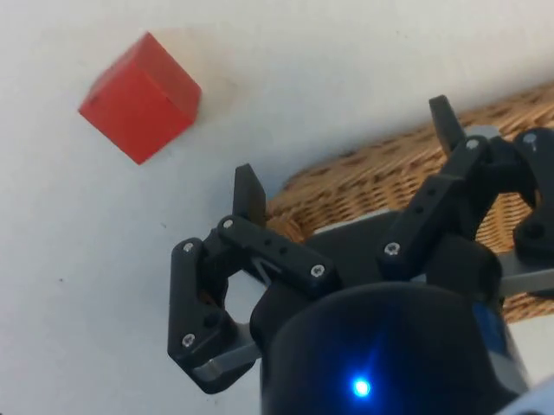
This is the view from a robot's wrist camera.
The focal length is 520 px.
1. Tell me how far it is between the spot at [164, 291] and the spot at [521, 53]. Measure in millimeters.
338mm.
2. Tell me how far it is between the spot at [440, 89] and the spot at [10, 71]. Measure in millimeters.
285mm.
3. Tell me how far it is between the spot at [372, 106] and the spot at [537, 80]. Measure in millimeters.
111mm.
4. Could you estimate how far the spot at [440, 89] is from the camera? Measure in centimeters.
36cm.
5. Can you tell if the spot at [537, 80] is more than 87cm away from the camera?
No.
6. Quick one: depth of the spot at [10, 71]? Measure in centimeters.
35cm.
